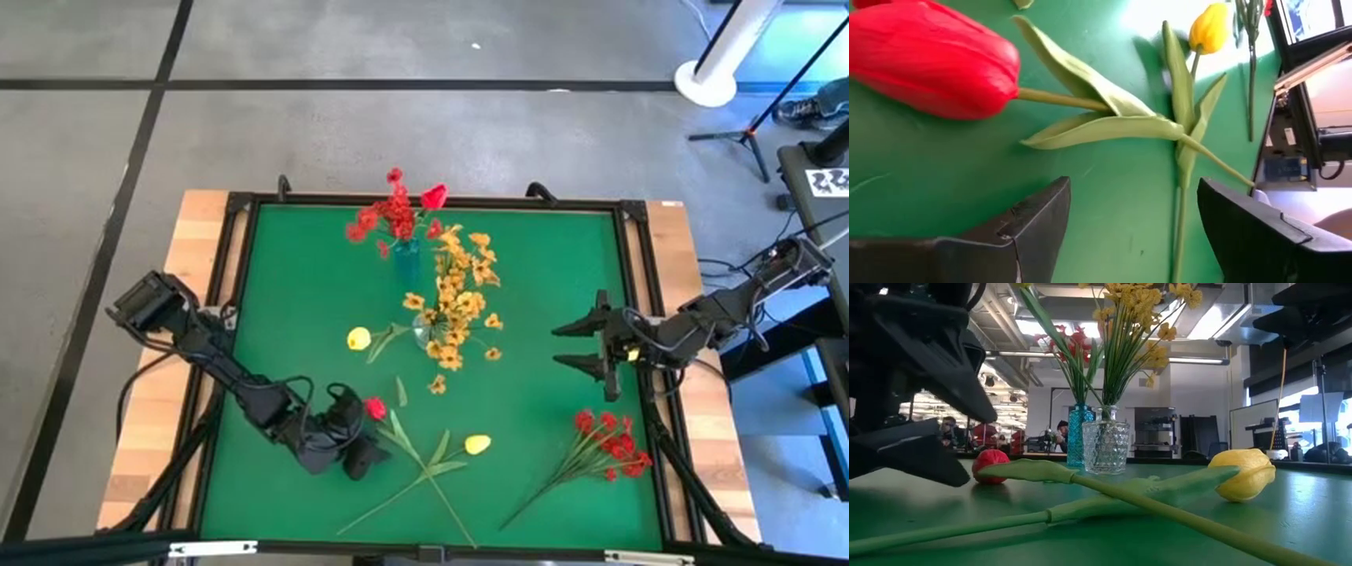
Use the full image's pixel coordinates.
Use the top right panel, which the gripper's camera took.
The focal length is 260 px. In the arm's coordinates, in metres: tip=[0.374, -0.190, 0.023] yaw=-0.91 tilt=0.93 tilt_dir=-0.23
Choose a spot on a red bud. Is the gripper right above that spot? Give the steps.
Red bud: pixel (935, 58)
Where the gripper would land: (1082, 188)
Error right in the picture ≈ -0.073 m
Error up in the picture ≈ 0.035 m
Picture right, in the arm's axes = (cos(yaw), sin(yaw)) = (cos(-0.91), sin(-0.91)) = (0.614, -0.790)
Picture up, in the arm's axes = (-sin(yaw), cos(yaw)) = (0.790, 0.614)
Move = error right × picture right + error up × picture up = -0.073 × (0.614, -0.790) + 0.035 × (0.790, 0.614) = (-0.017, 0.079) m
Target = tip + move = (0.374, -0.190) + (-0.017, 0.079) = (0.357, -0.111) m
Length of the move = √((-0.017)² + 0.079²) = 0.081 m
Lined up (within 0.02 m)? 0.081 ≥ 0.02, so no
